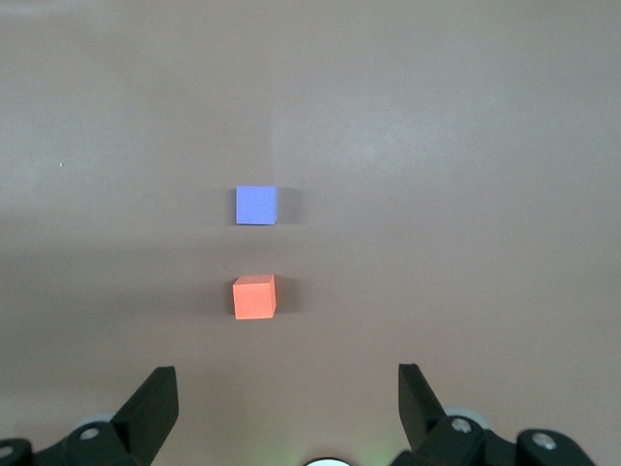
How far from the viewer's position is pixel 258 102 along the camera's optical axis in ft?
2.081

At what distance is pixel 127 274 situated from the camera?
2.238 feet

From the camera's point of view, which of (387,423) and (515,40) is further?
(387,423)

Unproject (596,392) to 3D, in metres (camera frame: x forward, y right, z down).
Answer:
(0.712, 0.542, 0.302)

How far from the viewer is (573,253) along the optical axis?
671 millimetres

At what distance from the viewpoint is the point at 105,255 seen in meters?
0.677

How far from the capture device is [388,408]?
2.361ft

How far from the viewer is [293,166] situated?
2.133 feet

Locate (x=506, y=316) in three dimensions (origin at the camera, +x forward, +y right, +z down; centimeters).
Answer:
(69.0, 35.9, 15.2)

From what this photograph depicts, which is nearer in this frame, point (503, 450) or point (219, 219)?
point (503, 450)

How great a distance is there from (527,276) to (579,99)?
0.315 meters

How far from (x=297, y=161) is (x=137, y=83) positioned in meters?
0.301

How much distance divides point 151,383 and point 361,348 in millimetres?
601

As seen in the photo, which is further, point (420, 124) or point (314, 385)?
point (314, 385)

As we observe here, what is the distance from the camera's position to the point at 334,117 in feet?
2.091

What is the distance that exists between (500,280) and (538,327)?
12.0cm

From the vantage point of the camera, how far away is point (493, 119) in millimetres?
636

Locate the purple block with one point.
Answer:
(257, 204)

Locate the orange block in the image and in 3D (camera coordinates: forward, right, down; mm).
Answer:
(254, 298), at (626, -97, 107)
